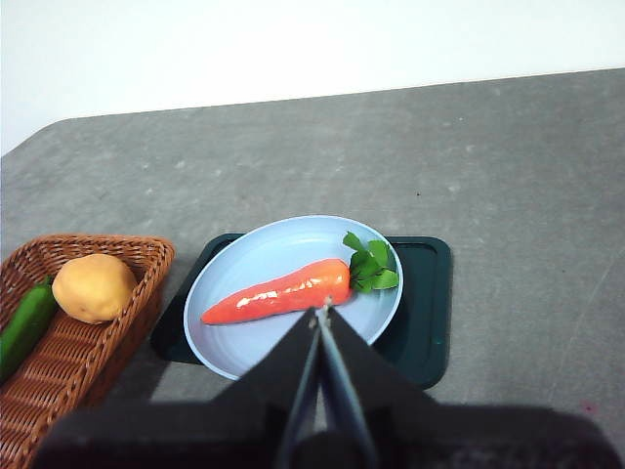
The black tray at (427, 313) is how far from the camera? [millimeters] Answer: It's roughly 376 millimeters from the lens.
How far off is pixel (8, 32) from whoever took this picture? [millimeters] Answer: Its depth is about 826 millimeters.
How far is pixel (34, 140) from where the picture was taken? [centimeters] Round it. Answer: It's about 89 centimeters away.
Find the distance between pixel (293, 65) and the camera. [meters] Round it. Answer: Somewhere near 0.75 meters.
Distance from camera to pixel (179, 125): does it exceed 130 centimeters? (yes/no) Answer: no
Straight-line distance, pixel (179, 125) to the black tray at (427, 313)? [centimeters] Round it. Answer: ~60 centimeters
